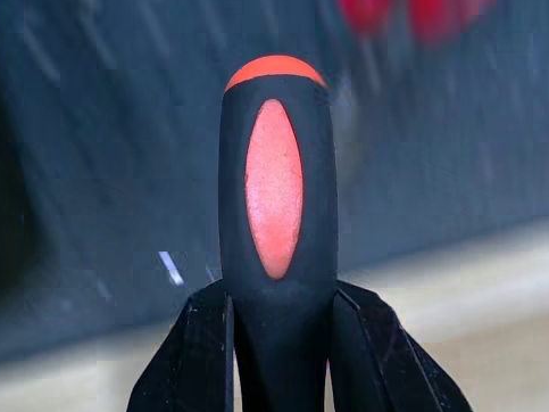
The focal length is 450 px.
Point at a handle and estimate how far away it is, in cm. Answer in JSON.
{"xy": [275, 223], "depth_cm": 8.6}
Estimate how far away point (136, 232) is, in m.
0.28
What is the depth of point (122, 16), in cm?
19.5
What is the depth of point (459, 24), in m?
0.23
